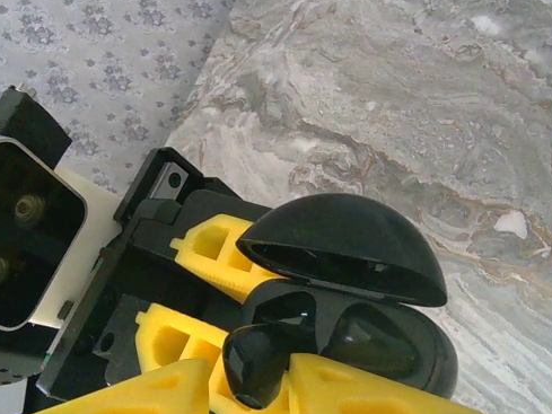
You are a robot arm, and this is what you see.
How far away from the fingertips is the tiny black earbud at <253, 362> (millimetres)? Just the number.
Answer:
9
